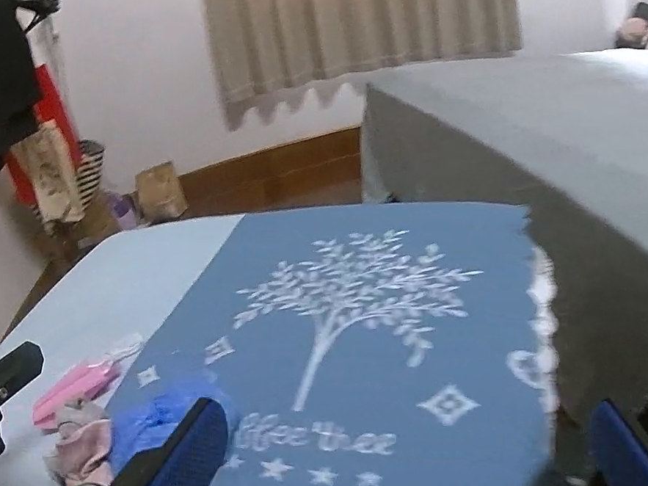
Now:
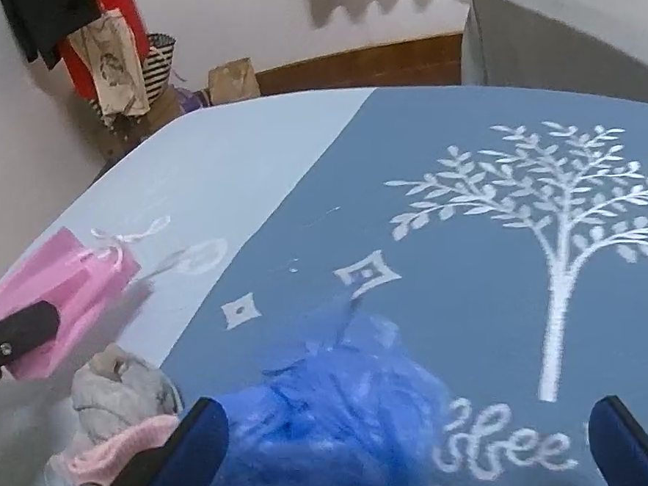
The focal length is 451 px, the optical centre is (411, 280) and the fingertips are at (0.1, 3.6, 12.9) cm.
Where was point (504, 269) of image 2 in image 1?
[291, 341]
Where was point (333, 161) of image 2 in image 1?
[207, 277]
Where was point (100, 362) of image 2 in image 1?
[70, 400]
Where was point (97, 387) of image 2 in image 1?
[70, 412]
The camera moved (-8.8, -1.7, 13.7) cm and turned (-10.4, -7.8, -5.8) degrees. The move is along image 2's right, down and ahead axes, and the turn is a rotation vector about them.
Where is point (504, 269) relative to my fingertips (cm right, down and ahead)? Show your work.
Same point in image 1: (291, 341)
Lens distortion: small
With the camera's turn undone = (291, 341) rotated by (10.4, 7.8, 5.8) degrees = (354, 249)
Shift in x = 354 - 504 = -150 px
Pixels from centre = 354 - 411 = -57 px
Depth = (focal length * move right - pixels from centre * move ahead) / shift = (451 * (-8.8) - (-57) * 13.7) / (-150) = (-3968.8 - (-780.9)) / (-150) = -3187.9 / (-150) = 21.3 cm
Right of the camera = (x - centre x) * depth / focal length = (504 - 411) * 21.3 / 451 = 4.4 cm
Down from the camera = (y - centre y) * depth / focal length = (269 - 280) * 21.3 / 451 = -0.5 cm
From the fingertips = (right, down, depth) - fingertips = (4.4, -0.5, 21.3) - (0.1, 3.6, 12.9) = (4.3, -4.1, 8.4) cm
Would closing now pinch that exact spot? no
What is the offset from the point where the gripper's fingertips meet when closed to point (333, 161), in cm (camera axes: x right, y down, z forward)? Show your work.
Same point in image 1: (207, 277)
Lens distortion: too large to triangulate
Depth by eye ~ 30.1 cm
Right of the camera ~ -5.4 cm
Down from the camera ~ -8.3 cm
From the fingertips = (right, down, depth) - fingertips = (-5.4, -8.3, 30.1) - (0.1, 3.6, 12.9) = (-5.5, -11.9, 17.2) cm
Would closing now pinch that exact spot? no
